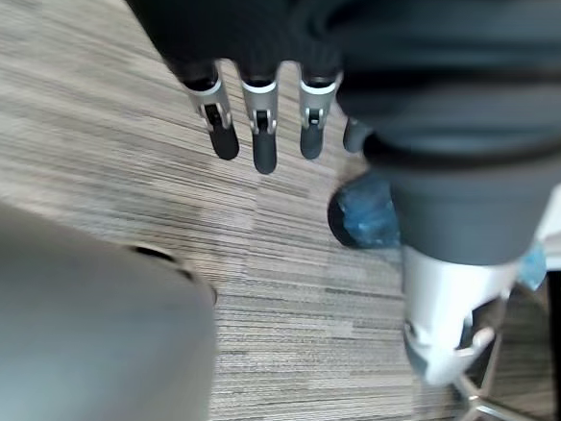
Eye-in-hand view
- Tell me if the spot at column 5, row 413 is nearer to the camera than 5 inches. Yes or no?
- yes
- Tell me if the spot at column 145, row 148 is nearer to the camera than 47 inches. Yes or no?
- yes
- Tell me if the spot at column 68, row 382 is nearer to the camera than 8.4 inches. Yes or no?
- yes
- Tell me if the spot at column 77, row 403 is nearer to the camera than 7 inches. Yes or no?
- yes
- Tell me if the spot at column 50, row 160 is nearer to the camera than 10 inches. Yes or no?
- no
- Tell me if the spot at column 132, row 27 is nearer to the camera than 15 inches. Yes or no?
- no
